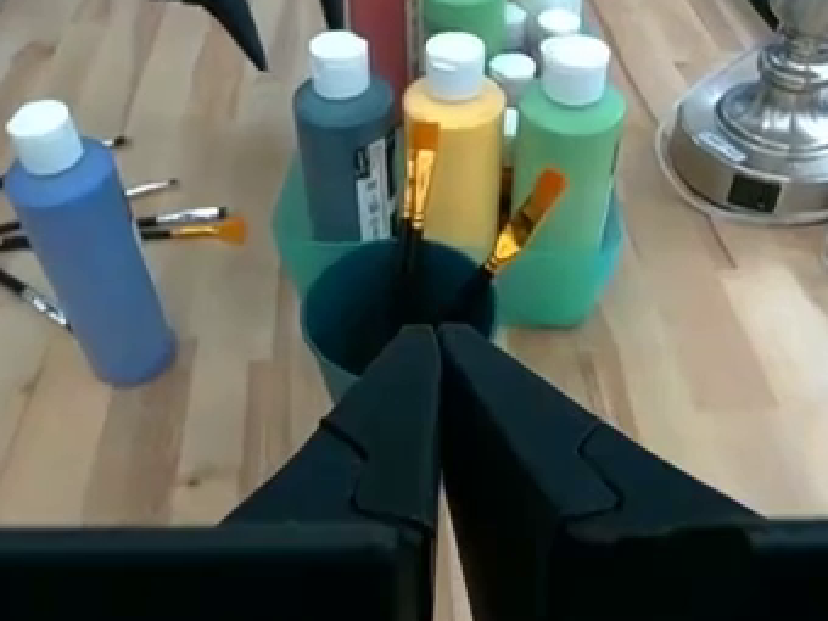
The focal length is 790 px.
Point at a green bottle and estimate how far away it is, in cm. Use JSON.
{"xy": [571, 103], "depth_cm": 35.5}
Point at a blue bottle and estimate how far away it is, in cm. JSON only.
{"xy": [64, 178], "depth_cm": 34.5}
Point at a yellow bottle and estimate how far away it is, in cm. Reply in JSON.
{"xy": [454, 98], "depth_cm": 36.4}
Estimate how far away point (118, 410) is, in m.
0.424
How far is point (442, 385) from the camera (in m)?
0.089
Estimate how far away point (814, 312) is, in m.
0.444
